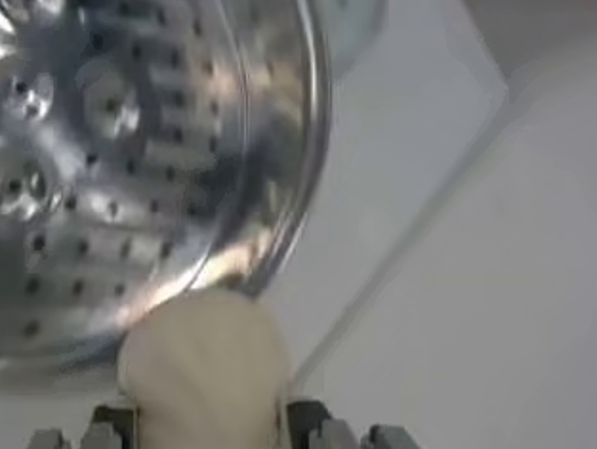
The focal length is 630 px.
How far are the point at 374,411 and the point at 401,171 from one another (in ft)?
0.823

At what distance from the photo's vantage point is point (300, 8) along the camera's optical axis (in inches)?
14.09

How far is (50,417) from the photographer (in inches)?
16.95

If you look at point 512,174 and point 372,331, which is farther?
point 512,174

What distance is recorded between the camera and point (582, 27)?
775mm

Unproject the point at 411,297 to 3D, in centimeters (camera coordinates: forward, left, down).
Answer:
(61.6, -10.2, 6.9)

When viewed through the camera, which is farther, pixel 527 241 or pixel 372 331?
pixel 527 241

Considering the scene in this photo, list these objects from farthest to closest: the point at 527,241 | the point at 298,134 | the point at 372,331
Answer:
the point at 527,241
the point at 372,331
the point at 298,134

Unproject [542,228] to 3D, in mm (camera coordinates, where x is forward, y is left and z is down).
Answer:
(693, -242, 6)

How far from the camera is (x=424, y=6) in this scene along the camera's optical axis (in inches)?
29.23

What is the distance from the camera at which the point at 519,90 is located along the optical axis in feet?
2.424

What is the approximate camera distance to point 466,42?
0.783m

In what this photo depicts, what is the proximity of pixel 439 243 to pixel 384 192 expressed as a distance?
0.259 feet

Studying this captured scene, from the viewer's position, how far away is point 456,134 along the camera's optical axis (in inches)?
29.58

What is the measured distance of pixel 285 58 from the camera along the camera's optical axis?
1.212 feet

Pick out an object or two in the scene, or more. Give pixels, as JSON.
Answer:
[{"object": "baozi", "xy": [201, 365]}]

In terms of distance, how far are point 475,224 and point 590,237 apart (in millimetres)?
122

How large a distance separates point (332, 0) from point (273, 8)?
0.994 feet
